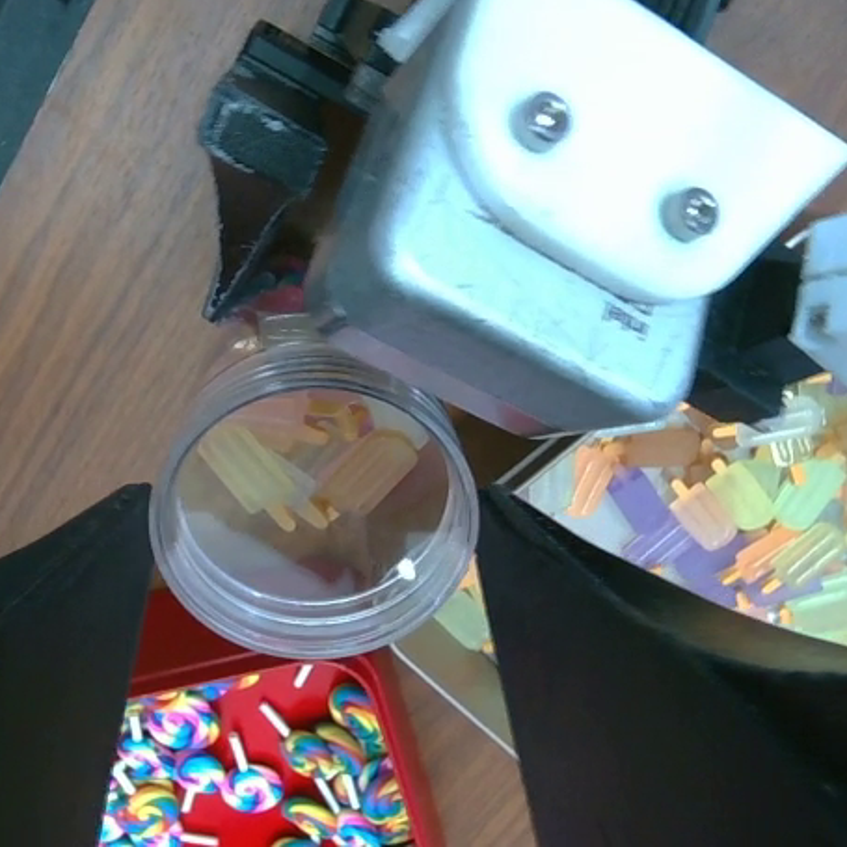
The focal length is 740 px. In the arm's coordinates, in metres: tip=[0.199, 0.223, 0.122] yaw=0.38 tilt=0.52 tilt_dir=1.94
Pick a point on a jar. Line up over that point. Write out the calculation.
Jar: pixel (313, 503)
Where the gripper would land: (312, 439)
Error right in the picture ≈ 0.000 m
Error up in the picture ≈ -0.016 m
Picture right, in the arm's axes = (cos(yaw), sin(yaw)) = (cos(0.38), sin(0.38)) = (0.929, 0.371)
Picture up, in the arm's axes = (-sin(yaw), cos(yaw)) = (-0.371, 0.929)
Move = error right × picture right + error up × picture up = 0.000 × (0.929, 0.371) + (-0.016) × (-0.371, 0.929) = (0.006, -0.015) m
Goal = tip + move = (0.199, 0.223) + (0.006, -0.015) = (0.205, 0.208) m
Distance to move = √(0.006² + (-0.015)²) = 0.016 m
Lined up before the move (within 0.02 m)? 0.016 < 0.02, so yes
